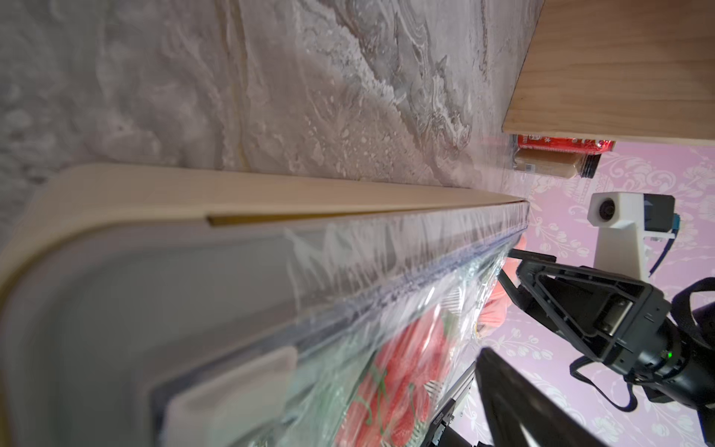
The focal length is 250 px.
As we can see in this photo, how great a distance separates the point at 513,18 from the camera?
27.1cm

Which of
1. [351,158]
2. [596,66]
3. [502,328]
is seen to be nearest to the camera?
[351,158]

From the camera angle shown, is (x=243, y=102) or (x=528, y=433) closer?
(x=528, y=433)

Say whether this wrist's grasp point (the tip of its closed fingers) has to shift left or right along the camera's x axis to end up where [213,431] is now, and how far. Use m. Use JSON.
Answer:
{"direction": "left", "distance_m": 0.030}

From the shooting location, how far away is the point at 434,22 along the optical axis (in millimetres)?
169

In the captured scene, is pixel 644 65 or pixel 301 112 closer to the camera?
pixel 301 112

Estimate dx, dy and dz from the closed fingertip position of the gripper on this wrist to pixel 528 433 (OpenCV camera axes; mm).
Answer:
(48, 5, -26)

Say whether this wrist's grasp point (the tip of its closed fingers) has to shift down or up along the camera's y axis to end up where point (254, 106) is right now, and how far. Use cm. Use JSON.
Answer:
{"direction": "up", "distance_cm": 9.2}

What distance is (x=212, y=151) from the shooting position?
0.300ft

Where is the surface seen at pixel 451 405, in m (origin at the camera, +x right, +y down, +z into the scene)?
(0.209, 0.378, 0.543)

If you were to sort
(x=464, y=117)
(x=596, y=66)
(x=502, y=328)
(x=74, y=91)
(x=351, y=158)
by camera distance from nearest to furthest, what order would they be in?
(x=74, y=91)
(x=351, y=158)
(x=464, y=117)
(x=596, y=66)
(x=502, y=328)

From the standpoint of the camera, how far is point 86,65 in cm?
6.5

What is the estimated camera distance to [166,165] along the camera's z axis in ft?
0.270

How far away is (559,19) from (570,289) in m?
0.324

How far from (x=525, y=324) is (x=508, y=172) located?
0.476 meters

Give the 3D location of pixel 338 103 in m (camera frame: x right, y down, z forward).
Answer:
(-0.008, -0.055, 0.128)

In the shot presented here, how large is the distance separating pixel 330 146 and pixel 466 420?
3.038ft

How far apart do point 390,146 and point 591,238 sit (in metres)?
0.735

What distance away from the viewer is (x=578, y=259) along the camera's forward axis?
0.635 meters

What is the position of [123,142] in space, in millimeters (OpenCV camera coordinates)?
(-68, -21, 74)

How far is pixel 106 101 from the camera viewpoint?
0.227ft

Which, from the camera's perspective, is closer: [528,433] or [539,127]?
[528,433]

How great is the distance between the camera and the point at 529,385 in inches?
2.91

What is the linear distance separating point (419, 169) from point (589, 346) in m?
0.180

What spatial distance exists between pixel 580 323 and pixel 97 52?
302 mm

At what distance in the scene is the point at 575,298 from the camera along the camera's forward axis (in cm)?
20.7

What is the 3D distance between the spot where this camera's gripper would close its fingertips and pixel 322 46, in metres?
0.126
